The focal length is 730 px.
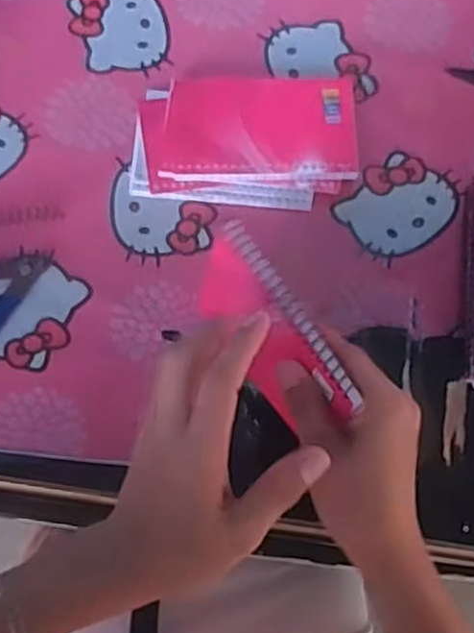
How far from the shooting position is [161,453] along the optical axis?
371mm

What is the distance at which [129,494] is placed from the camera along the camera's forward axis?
38.4 cm

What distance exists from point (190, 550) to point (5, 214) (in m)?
0.309

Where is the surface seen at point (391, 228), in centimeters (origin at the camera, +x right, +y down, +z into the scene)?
(11.2, -5.9, 55.6)

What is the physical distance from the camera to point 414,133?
590mm

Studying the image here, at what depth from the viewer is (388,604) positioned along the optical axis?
0.385 m

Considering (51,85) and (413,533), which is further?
(51,85)

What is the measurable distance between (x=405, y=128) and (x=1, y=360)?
347 millimetres

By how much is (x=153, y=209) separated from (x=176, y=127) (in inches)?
2.49

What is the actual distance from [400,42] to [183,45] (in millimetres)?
169

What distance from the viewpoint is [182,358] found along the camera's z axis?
1.263 ft

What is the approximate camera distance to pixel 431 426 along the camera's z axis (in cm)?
49.3

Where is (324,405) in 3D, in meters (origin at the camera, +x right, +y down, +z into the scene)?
(0.049, 0.052, 0.411)

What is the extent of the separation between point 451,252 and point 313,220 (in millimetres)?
101

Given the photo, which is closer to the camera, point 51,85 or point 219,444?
point 219,444

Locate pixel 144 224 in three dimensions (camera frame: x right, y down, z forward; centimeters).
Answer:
(-6.8, -6.3, 54.8)

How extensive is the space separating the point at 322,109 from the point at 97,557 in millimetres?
365

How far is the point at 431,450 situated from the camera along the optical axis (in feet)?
1.597

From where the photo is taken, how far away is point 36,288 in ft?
1.706

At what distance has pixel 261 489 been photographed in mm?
366
